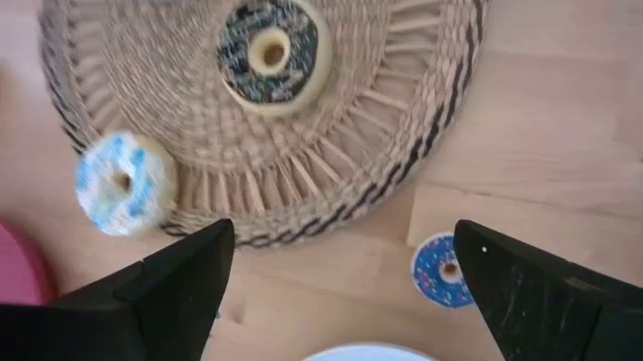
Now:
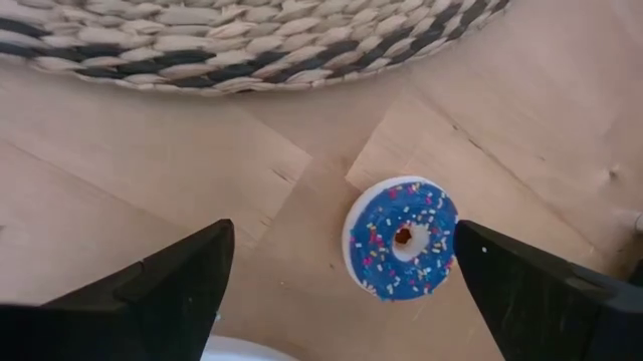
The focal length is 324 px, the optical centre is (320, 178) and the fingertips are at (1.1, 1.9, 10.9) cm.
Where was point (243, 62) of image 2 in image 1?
[332, 217]
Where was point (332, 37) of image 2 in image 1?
[362, 189]
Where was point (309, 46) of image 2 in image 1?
[354, 198]
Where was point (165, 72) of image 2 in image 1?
[307, 233]
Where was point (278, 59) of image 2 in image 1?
[344, 209]
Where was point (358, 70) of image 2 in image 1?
[380, 197]
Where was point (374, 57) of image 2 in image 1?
[386, 187]
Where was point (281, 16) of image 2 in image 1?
[339, 190]
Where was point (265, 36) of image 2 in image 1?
[336, 201]
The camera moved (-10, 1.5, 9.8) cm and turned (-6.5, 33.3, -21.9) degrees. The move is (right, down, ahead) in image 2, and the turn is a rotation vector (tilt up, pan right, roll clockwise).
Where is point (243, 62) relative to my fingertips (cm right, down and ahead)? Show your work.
In image 1: (332, 217)
Lens distortion: small
Corrected for the turn = (332, 217) rotated by (6.5, -33.3, 21.9) degrees = (118, 145)
Disparity in x = 118 - 243 = -125 px
Pixels from centre = 118 - 320 = -202 px
Depth = (focal length × move right - pixels from centre × move ahead) / disparity = (324 × (-10) - (-202) × 9.8) / (-125) = (-3240 - (-1979.6)) / (-125) = -1260.4 / (-125) = 10.1 cm
Right of the camera = (x - centre x) × depth / focal length = (243 - 320) × 10.1 / 324 = -2.4 cm
Down from the camera = (y - centre y) × depth / focal length = (62 - 178) × 10.1 / 324 = -3.6 cm
Offset = (right, down, depth) - fingertips = (-2.4, -3.6, 10.1) - (1.1, 1.9, 10.9) = (-3.5, -5.5, -0.8) cm
Between the fingers? no
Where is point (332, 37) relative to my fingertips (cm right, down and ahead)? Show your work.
In image 1: (362, 189)
Lens distortion: small
Corrected for the turn = (362, 189) rotated by (6.5, -33.3, 21.9) degrees = (167, 129)
Disparity in x = 167 - 332 = -165 px
Pixels from centre = 167 - 320 = -153 px
Depth = (focal length × move right - pixels from centre × move ahead) / disparity = (324 × (-10) - (-153) × 9.8) / (-165) = (-3240 - (-1499.4)) / (-165) = -1740.6 / (-165) = 10.5 cm
Right of the camera = (x - centre x) × depth / focal length = (332 - 320) × 10.5 / 324 = 0.4 cm
Down from the camera = (y - centre y) × depth / focal length = (37 - 178) × 10.5 / 324 = -4.6 cm
Offset = (right, down, depth) - fingertips = (0.4, -4.6, 10.5) - (1.1, 1.9, 10.9) = (-0.7, -6.5, -0.4) cm
Between the fingers? no
